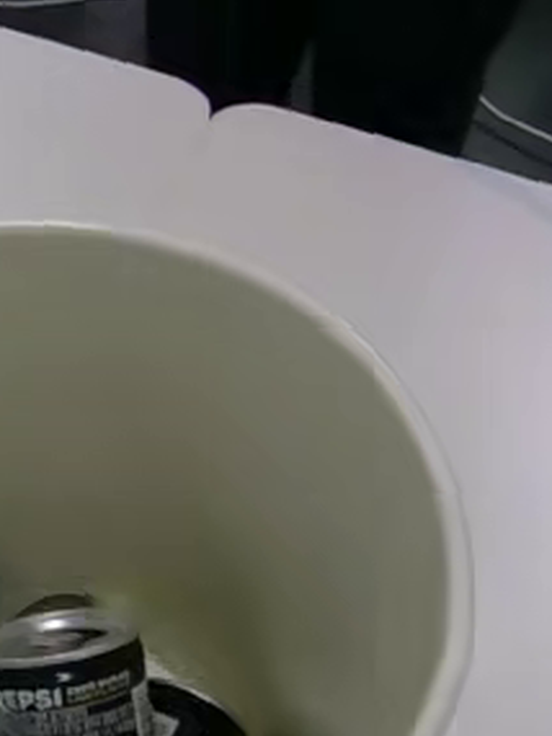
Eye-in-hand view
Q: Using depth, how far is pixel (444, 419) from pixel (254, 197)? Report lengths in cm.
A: I get 20.2 centimeters.
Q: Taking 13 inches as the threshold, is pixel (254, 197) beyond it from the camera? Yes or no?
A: yes
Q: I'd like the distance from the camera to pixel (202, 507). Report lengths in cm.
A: Depth: 36.1 centimeters.
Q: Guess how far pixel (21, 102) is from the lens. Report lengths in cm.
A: Roughly 70.8 centimeters.
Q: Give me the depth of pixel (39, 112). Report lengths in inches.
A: 27.7 inches or so.
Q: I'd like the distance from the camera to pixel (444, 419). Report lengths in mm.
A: Close to 575 millimeters.
